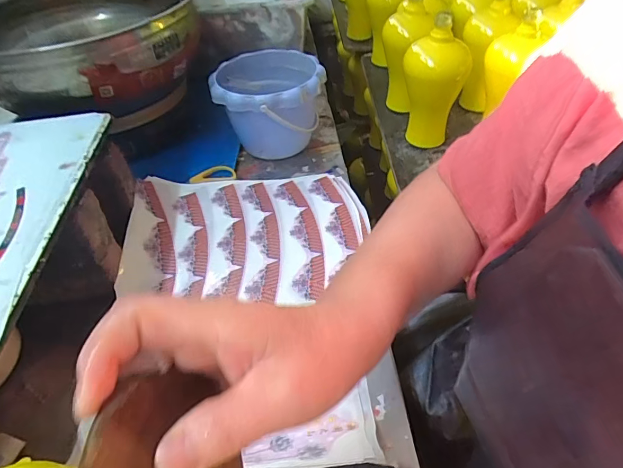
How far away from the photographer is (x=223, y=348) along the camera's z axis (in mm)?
181

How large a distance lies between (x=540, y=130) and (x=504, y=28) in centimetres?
60.9

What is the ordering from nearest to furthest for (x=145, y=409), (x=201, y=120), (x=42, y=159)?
(x=145, y=409), (x=42, y=159), (x=201, y=120)

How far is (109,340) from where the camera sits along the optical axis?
0.164m

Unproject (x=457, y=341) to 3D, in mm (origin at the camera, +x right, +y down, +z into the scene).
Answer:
(144, 106, 413)

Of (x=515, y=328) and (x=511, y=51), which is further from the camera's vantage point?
(x=511, y=51)

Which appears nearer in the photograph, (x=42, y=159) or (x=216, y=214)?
(x=42, y=159)

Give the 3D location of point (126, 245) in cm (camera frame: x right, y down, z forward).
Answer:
(-21.0, 1.3, 47.5)

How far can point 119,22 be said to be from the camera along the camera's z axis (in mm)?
644

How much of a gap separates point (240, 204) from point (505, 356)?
400mm

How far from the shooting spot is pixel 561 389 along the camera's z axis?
19.7 centimetres

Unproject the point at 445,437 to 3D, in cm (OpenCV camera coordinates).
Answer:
(11.3, 17.1, 35.3)

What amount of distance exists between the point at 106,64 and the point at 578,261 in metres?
0.508

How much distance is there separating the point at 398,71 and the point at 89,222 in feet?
2.152

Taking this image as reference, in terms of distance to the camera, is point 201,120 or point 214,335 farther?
point 201,120

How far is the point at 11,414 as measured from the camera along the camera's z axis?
36.9 cm

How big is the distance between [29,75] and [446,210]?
0.476m

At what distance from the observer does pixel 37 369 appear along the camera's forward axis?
40.5 centimetres

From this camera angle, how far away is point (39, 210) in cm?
36.3

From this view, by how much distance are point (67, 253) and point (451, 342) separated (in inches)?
15.24

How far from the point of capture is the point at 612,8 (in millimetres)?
198

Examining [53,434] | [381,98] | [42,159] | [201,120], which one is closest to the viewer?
[53,434]

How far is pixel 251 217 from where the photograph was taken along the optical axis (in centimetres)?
54.2
